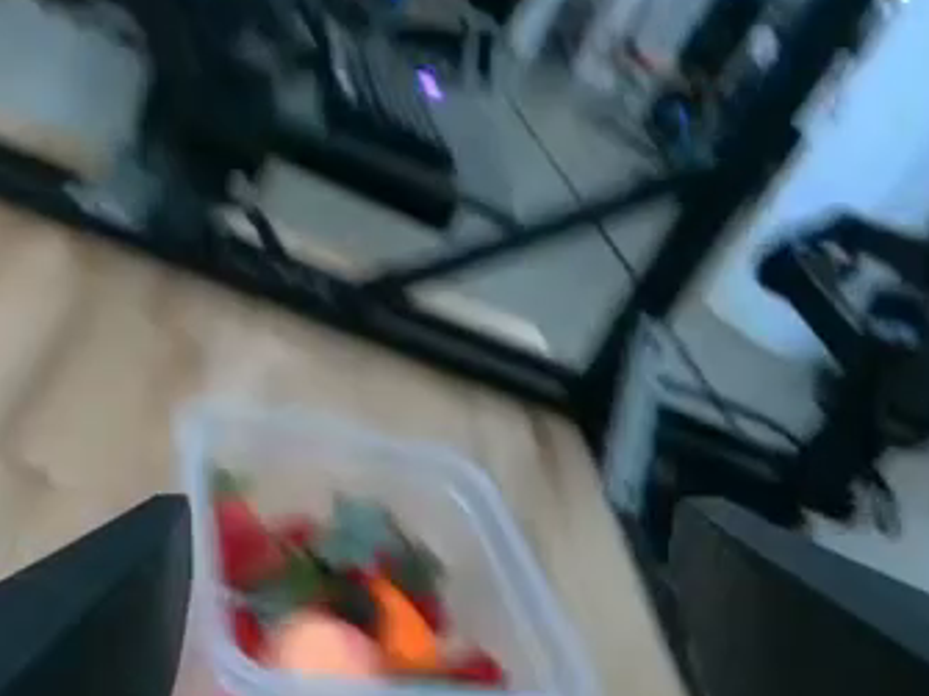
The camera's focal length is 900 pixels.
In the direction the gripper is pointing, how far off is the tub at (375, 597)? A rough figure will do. 26 centimetres from the fingertips.
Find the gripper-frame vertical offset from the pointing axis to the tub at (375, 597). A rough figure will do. You'd move 18 centimetres down.
